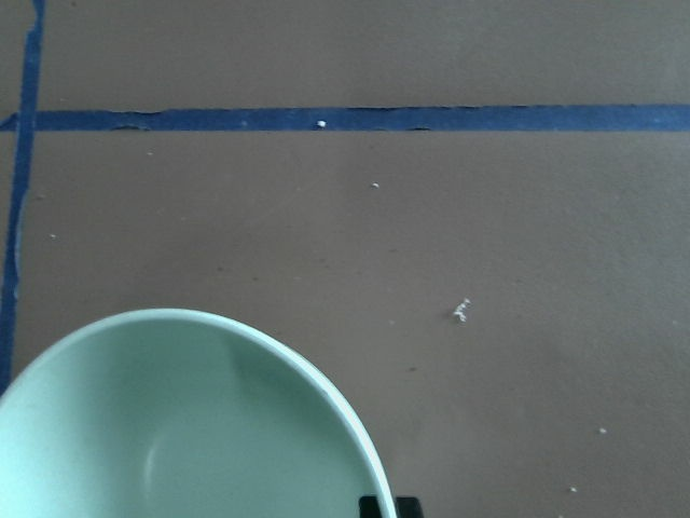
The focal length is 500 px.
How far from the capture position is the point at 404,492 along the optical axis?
7.59 inches

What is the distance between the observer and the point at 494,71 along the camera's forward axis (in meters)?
0.195

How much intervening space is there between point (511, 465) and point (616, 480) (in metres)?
0.036

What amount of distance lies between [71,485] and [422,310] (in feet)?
0.467

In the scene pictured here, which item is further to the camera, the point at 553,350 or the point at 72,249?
the point at 72,249

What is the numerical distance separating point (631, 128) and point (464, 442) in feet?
0.436

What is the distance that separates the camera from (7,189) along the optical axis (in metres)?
0.235

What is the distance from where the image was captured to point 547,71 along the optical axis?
19.1 centimetres

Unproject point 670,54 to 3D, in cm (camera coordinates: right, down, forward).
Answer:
(12.0, -7.5, 18.3)

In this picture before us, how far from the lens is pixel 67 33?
0.234 metres

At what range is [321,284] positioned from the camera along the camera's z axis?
0.203 m

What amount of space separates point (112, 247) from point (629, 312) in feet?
0.698

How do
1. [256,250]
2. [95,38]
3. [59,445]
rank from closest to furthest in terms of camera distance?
[59,445] → [256,250] → [95,38]

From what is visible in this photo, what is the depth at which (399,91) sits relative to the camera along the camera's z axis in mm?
202

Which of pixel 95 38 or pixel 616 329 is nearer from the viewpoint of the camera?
pixel 616 329

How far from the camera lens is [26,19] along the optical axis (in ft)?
0.783

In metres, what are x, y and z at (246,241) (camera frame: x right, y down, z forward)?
(-0.042, -0.007, 0.211)

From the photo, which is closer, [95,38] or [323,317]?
[323,317]

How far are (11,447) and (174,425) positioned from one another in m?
0.052

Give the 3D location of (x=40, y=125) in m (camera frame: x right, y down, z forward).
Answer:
(-0.144, -0.062, 0.234)

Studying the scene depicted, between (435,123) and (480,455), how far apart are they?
12.9 cm

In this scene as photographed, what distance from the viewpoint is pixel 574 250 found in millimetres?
186

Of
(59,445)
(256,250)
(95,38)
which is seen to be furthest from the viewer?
(95,38)
